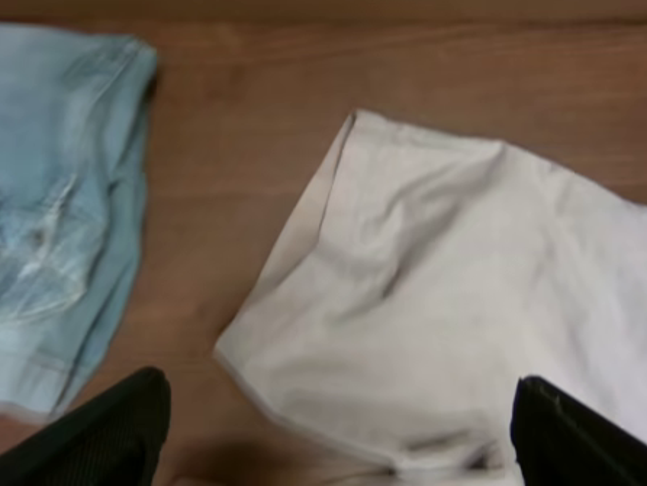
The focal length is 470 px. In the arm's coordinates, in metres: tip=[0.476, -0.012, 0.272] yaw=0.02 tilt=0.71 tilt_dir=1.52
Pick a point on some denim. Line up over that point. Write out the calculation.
Denim: at (12, 100)
Going straight down, the gripper lands at: (320, 359)
Error right in the image ≈ -0.229 m
Error up in the image ≈ 0.182 m
Image right, in the arm's axes = (cos(yaw), sin(yaw)) = (cos(0.02), sin(0.02)) = (1.000, 0.020)
Image up, in the arm's axes = (-sin(yaw), cos(yaw)) = (-0.020, 1.000)
Move = error right * image right + error up * image up = -0.229 * (1.000, 0.020) + 0.182 * (-0.020, 1.000) = (-0.233, 0.177) m
Target = tip + move = (0.476, -0.012) + (-0.233, 0.177) = (0.243, 0.165) m
Length of the move = sqrt((-0.233)^2 + 0.177^2) = 0.293 m
Lined up before the move (within 0.02 m)? 0.293 >= 0.02, so no
